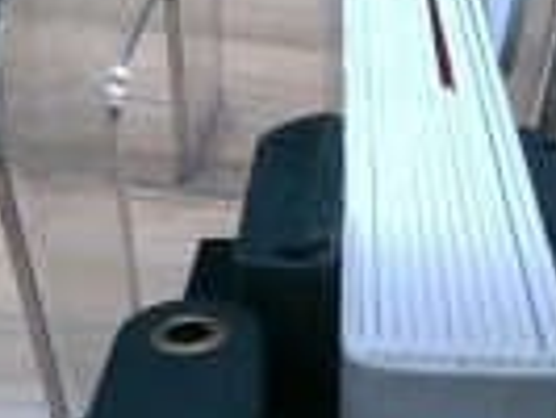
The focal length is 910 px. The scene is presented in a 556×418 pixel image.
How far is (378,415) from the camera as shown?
6.9 cm

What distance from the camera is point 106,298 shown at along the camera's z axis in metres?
0.199

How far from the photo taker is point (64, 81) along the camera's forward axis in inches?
6.36

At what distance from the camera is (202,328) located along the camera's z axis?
0.247 feet

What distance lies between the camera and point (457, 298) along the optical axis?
0.231 feet

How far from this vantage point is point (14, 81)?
0.140 m

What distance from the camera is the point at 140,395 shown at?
0.067 m

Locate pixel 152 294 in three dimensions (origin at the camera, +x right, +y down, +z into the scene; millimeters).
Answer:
(-33, 23, 250)

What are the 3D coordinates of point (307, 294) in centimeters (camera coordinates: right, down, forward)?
(0.3, 0.7, 7.8)

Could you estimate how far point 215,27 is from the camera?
0.284 meters

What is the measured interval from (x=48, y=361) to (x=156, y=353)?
0.109 meters

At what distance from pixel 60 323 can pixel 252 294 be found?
0.103 meters

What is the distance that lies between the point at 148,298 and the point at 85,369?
5.8 cm

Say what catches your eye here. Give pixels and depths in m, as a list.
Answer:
- white book [445, 186]: 0.080 m
